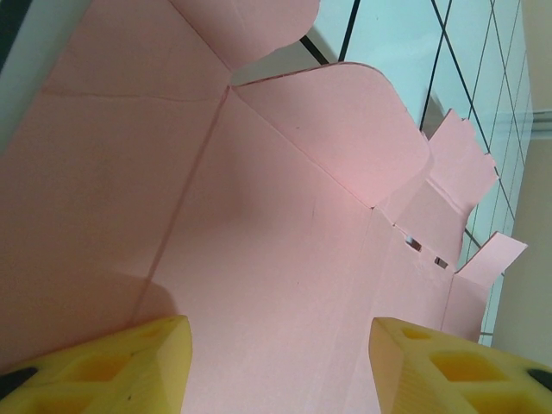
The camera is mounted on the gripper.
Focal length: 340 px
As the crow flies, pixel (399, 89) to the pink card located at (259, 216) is thirteen centimetres.
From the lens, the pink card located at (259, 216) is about twelve centimetres away.
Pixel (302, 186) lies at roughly fourteen centimetres from the camera.
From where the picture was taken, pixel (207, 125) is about ten centimetres away.
